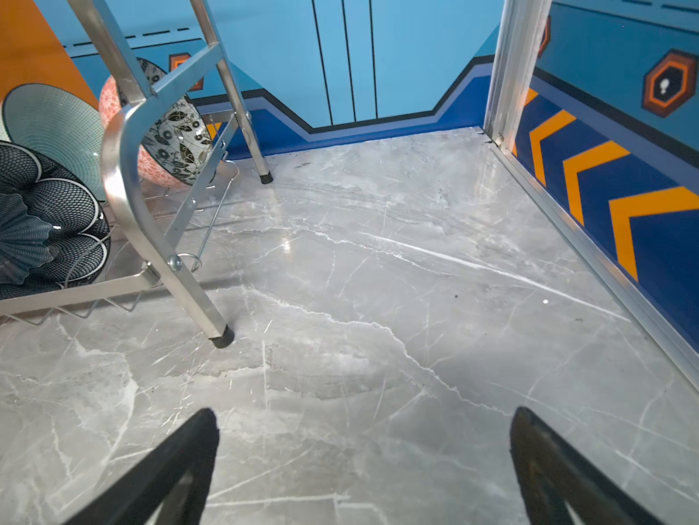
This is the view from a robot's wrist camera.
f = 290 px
Is the leaf-patterned bowl at pixel (171, 136) rightward of where the gripper currently is?
no
What's the forward offset of the leaf-patterned bowl at pixel (171, 136) from the fingertips along the tool axis?
roughly 29.2cm
How far is the leaf-patterned bowl at pixel (171, 136) displaced vertically from the end effector's aim, in the end effector frame?
up: 5.2cm
